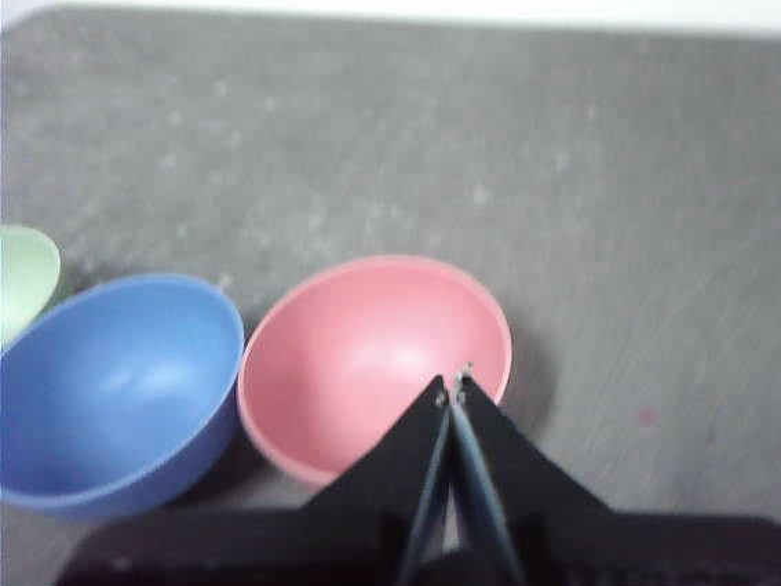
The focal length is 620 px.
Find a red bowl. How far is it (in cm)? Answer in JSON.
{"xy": [347, 349], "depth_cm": 40.4}
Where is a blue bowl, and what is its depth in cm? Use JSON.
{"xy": [117, 400], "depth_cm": 39.7}
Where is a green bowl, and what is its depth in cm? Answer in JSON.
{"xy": [32, 286], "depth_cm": 45.2}
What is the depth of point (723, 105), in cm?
61.0
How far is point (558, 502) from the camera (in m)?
0.081
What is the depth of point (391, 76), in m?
0.696
